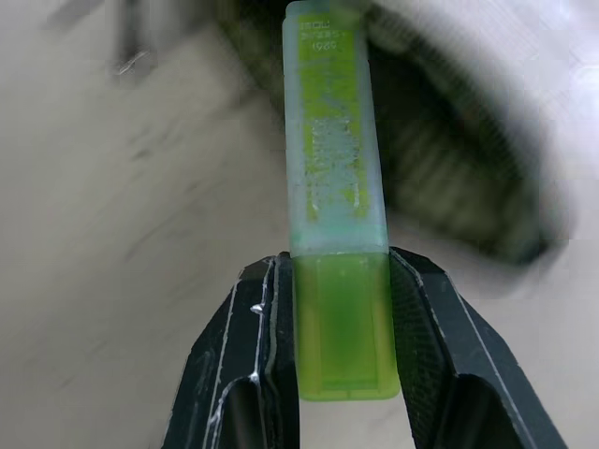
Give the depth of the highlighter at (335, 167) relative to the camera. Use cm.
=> 9.5 centimetres.
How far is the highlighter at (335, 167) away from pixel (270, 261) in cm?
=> They're about 3.0 centimetres apart.
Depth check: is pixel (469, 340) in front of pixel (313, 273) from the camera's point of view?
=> yes
